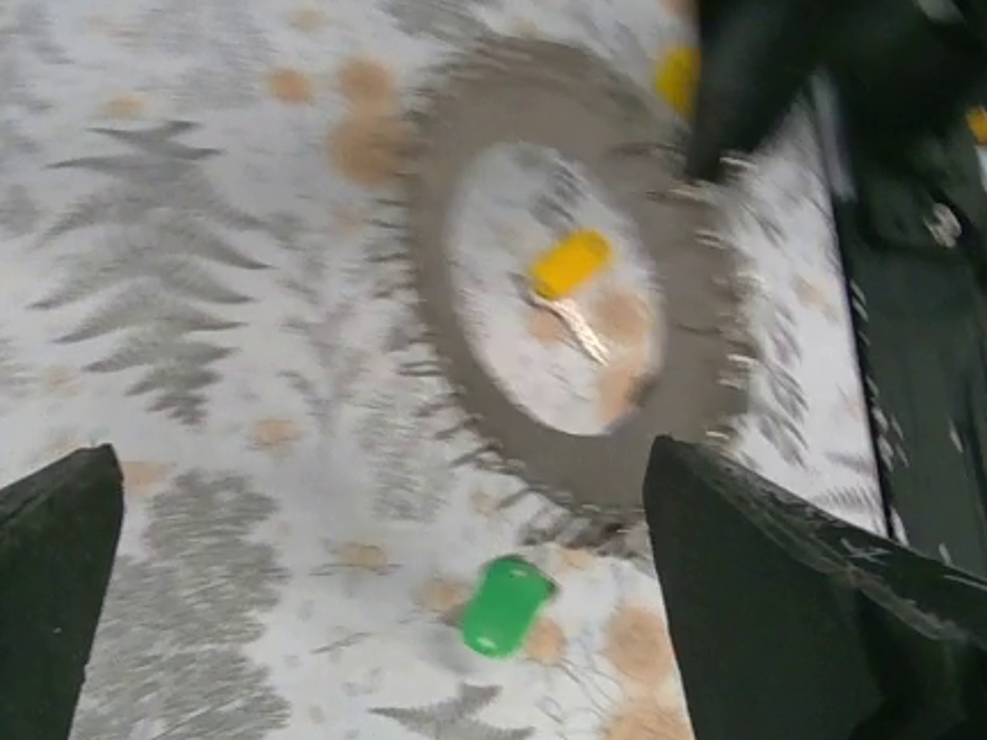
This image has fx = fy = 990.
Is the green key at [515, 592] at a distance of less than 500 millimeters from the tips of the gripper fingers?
Yes.

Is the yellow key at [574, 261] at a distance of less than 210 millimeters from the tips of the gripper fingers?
No.

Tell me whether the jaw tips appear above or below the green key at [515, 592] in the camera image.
Above.

